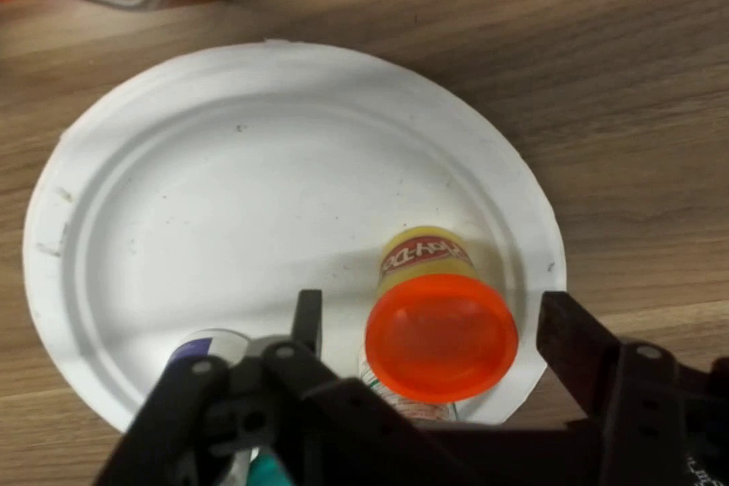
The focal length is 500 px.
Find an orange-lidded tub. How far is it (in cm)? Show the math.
Position in the image: (439, 331)
Endpoints: (375, 303), (519, 337)
Apparent size = √((519 - 375)² + (337 - 303)²) = 148 px
Actual size ≈ 4.8 cm
Depth = focal length × actual size / apparent size = 500 × 4.8 / 148 = 16.2 cm
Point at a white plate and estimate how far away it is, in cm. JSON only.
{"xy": [244, 181], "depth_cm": 19.5}
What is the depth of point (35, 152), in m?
0.193
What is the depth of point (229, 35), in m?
0.171
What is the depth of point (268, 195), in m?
0.198
